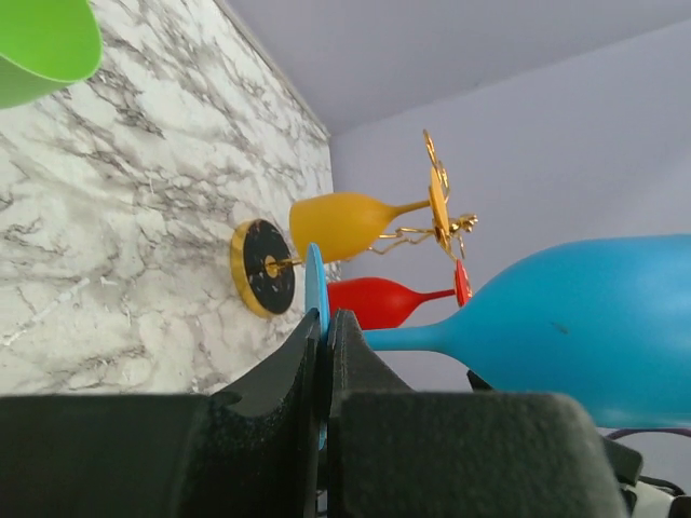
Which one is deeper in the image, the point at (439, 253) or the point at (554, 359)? The point at (439, 253)
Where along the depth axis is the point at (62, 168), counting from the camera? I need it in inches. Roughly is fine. 15 in
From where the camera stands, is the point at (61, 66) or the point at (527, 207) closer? The point at (61, 66)
